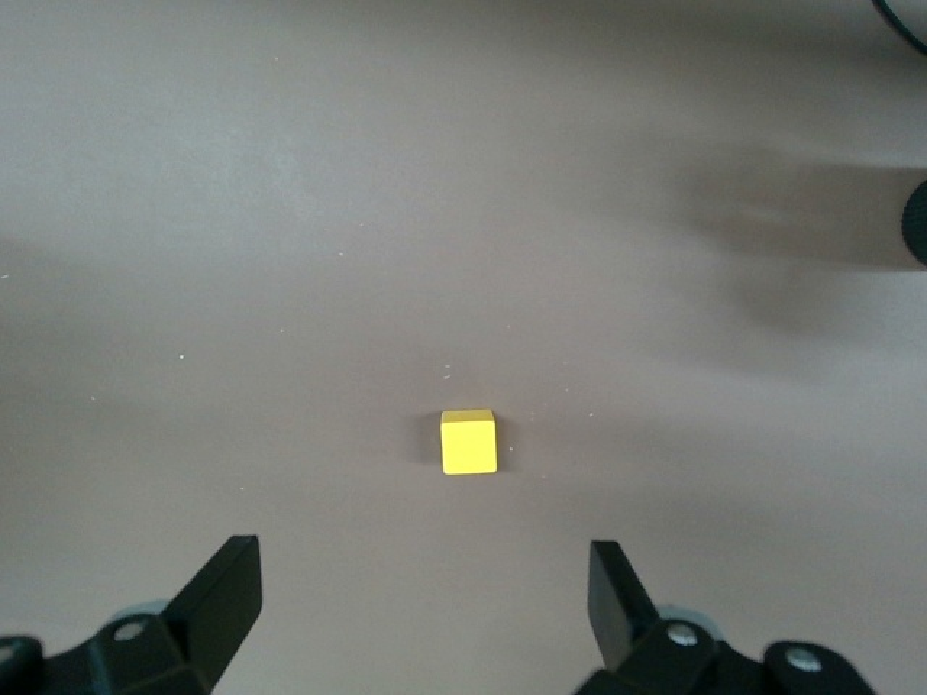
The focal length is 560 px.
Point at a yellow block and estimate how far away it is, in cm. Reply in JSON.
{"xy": [468, 430], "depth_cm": 51.9}
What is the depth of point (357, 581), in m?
0.588
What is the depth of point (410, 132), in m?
0.534
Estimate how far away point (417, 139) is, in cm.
53.5
